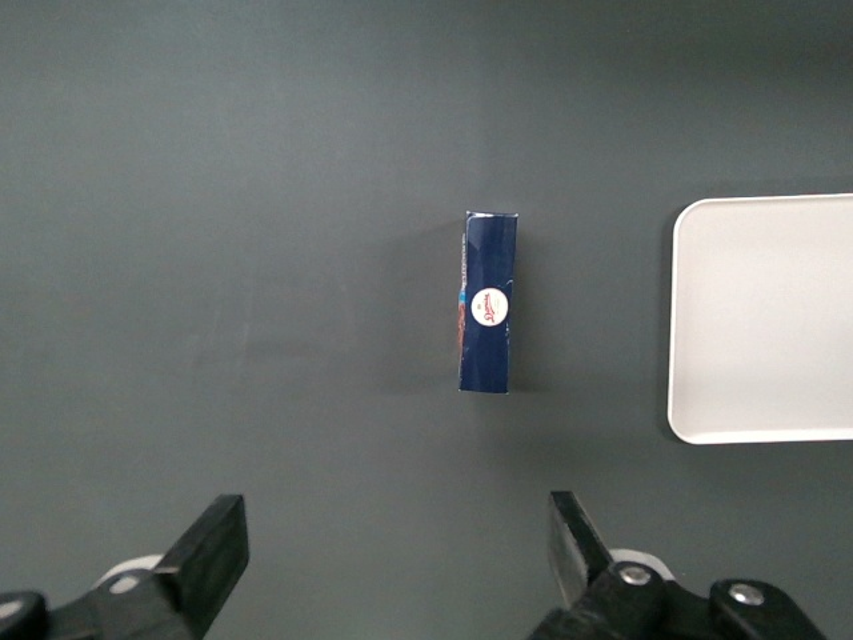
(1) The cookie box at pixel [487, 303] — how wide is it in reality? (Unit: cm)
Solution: 4
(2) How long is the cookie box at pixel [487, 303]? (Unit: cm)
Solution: 15
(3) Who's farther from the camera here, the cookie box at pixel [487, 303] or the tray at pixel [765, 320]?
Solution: tray
